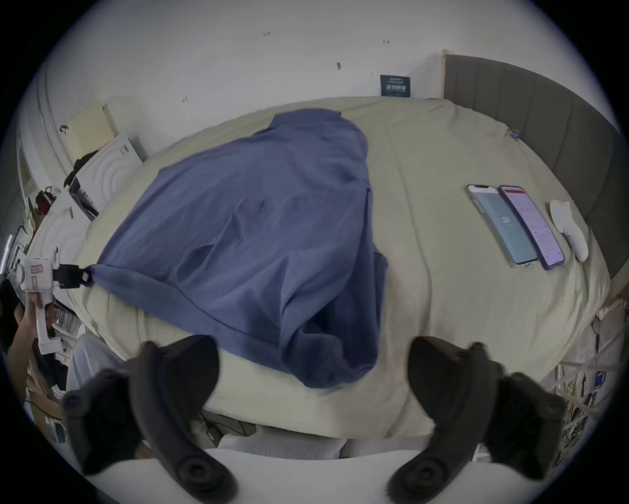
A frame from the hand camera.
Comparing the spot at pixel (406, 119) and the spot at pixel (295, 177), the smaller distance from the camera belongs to the spot at pixel (295, 177).
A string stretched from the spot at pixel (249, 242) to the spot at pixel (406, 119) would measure 0.503 m.
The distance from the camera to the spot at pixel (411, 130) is 0.333 m.
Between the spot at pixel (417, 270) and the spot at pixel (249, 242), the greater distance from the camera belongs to the spot at pixel (249, 242).
